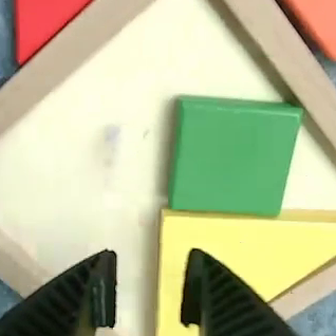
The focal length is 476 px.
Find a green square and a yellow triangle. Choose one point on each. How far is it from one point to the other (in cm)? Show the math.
Green square: pixel (233, 155), depth ≈ 14.1 cm
Yellow triangle: pixel (244, 260), depth ≈ 15.7 cm
Gap in the image plane ≈ 3.4 cm
Depth gap = 15.7 − 14.1 = 1.6 cm
Total distance = √(gap in the image plane² + depth gap²) = √(3.4² + 1.6²) = 3.8 cm
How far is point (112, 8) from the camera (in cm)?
12.5
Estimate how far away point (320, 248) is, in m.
0.156
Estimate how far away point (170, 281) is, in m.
0.161
